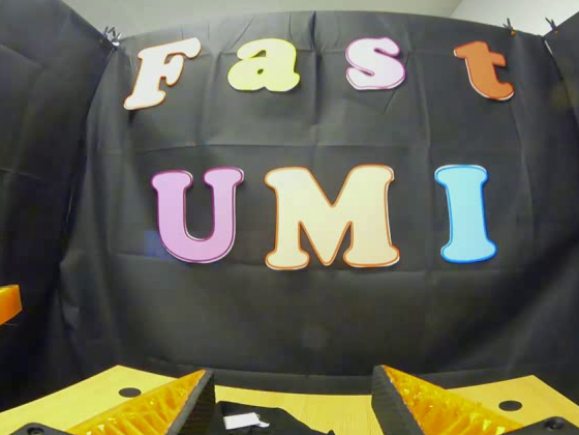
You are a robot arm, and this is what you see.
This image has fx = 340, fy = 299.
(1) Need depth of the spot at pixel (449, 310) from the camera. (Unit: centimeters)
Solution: 82.0 centimeters
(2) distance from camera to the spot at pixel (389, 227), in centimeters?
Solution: 87.2 centimeters
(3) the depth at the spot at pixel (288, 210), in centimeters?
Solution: 91.9 centimeters
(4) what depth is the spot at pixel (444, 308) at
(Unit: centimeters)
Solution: 82.3 centimeters
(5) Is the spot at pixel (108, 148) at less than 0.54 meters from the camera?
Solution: no
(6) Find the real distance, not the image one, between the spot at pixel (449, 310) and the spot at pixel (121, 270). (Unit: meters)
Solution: 0.982 meters
